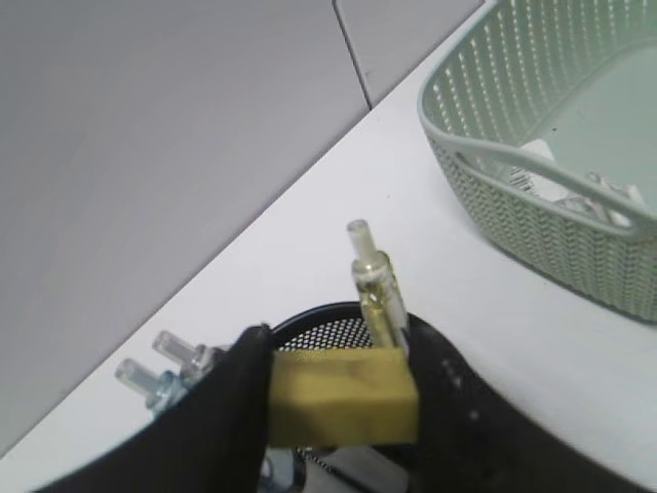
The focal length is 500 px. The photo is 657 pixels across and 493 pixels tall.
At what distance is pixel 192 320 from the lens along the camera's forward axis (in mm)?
300

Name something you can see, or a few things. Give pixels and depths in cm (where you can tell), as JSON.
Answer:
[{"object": "yellow eraser", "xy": [343, 394], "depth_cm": 9.8}, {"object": "clear pen", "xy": [374, 287]}, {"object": "black mesh pen holder", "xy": [329, 325]}]

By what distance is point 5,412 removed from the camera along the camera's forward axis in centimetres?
28.4

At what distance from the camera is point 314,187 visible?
33.8 centimetres

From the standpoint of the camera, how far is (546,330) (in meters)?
0.23

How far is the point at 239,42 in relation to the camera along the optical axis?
0.957 feet

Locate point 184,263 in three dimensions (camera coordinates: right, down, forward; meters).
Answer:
(-0.092, 0.023, 0.323)

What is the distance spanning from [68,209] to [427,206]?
194 millimetres

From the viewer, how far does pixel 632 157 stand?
265mm

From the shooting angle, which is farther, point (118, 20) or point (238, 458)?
point (118, 20)

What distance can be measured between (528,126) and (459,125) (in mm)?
65

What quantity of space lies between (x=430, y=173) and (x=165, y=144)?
0.16 m

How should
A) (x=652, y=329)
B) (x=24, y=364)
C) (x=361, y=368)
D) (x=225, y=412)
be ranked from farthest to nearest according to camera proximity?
(x=24, y=364) → (x=652, y=329) → (x=361, y=368) → (x=225, y=412)

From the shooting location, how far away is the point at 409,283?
0.26 metres

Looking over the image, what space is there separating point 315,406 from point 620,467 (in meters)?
0.15

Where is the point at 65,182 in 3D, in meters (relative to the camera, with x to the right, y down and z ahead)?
(-0.134, -0.023, 0.259)

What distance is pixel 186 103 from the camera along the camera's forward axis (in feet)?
0.94

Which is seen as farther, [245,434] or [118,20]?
[118,20]
